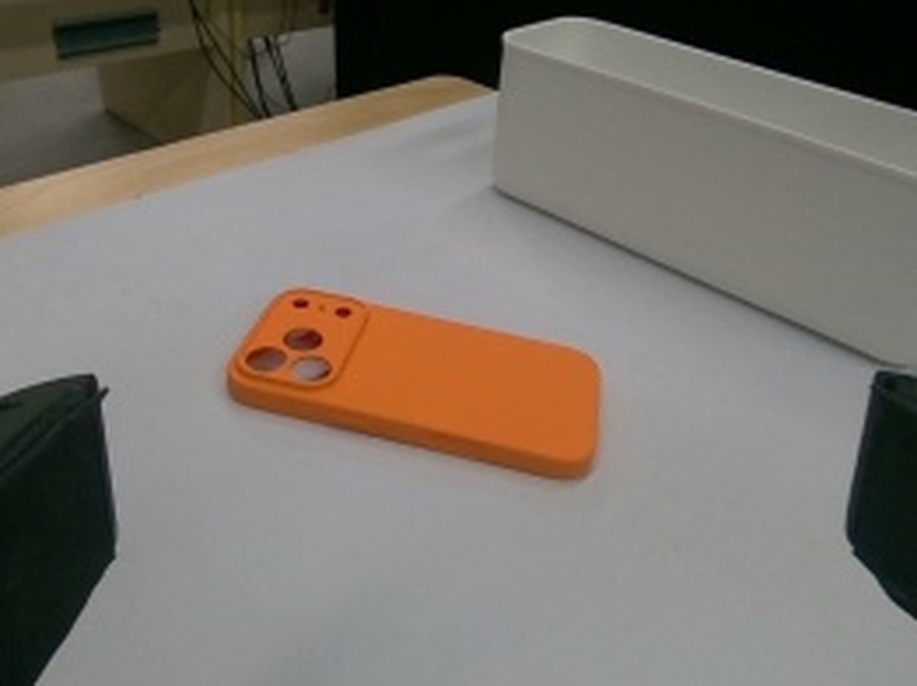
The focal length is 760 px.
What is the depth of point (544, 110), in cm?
43.2
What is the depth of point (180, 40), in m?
1.538
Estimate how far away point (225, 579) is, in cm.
24.4
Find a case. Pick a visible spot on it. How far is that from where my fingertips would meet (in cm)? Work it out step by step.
Where the fingertips would meet: pixel (464, 404), depth ~ 11.4 cm
Case: pixel (414, 383), depth ~ 31.4 cm
Ahead = object depth - fingertip depth = 31.4 - 11.4 = 20.0 cm
Right of the fingertips ~ -0.4 cm
Down from the fingertips ~ 0.5 cm
Straight-line distance = sqrt(ahead**2 + right**2 + down**2) = sqrt(20.0**2 + (-0.4)**2 + 0.5**2) = 20.0 cm
